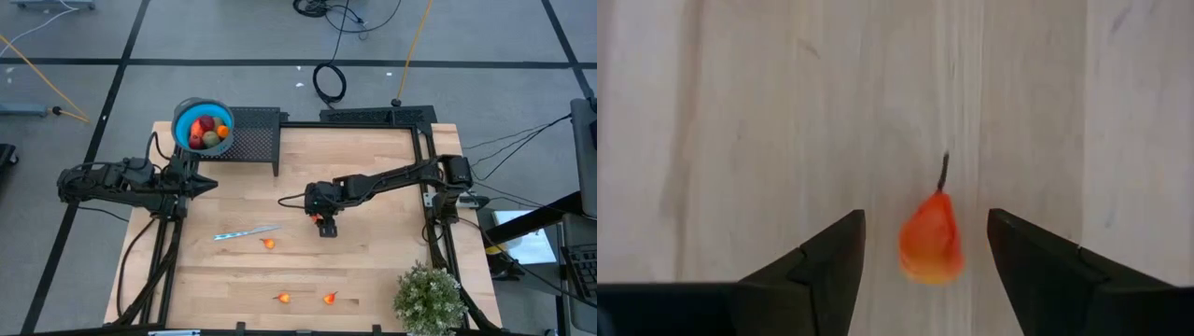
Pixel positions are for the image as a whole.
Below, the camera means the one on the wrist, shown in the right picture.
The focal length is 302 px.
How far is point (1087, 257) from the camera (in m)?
0.068
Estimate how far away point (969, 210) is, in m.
0.138
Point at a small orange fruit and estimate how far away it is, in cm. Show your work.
Position in the image: (930, 240)
Edge pixels: (902, 223), (955, 216)
Size in the image = √((955 - 902)² + (223 - 216)²) = 53 px
Actual size ≈ 2.1 cm
Distance from the camera = focal length · actual size / size in the image = 302 · 2.1 / 53 = 12.0 cm
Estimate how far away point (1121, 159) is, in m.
0.135
